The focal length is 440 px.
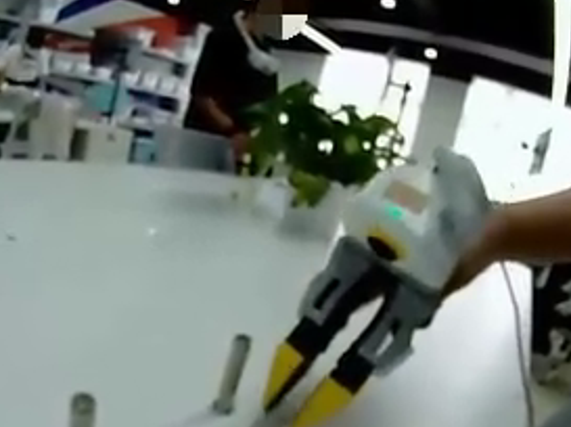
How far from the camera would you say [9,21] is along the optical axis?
12.631 ft

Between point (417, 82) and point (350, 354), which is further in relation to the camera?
point (417, 82)

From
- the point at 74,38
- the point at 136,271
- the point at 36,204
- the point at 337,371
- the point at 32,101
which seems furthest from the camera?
the point at 74,38

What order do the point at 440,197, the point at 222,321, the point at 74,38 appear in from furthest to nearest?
the point at 74,38
the point at 222,321
the point at 440,197

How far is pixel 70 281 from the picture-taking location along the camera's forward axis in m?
0.412

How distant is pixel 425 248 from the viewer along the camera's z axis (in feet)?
0.762

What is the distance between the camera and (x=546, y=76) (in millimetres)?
4070

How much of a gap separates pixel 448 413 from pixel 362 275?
0.602 feet

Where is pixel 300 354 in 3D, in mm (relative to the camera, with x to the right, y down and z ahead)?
(11, 94, 285)

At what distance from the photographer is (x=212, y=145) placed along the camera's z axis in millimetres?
1628

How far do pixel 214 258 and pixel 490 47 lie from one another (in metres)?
4.550

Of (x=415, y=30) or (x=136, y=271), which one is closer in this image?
(x=136, y=271)

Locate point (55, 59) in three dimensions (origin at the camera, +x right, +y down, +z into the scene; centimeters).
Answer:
(-234.1, -172.3, 403.5)

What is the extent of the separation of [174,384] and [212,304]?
163 millimetres

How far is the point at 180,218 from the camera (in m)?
0.808

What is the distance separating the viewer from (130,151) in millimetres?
3511

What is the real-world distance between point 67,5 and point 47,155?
9.371 ft

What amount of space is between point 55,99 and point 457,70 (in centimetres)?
413.5

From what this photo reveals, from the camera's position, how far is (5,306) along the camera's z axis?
1.062 ft

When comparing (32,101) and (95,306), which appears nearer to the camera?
(95,306)

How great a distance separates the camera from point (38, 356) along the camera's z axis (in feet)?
0.895

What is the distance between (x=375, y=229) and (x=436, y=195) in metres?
0.040

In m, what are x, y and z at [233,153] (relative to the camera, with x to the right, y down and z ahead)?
(-0.199, -0.234, 1.702)
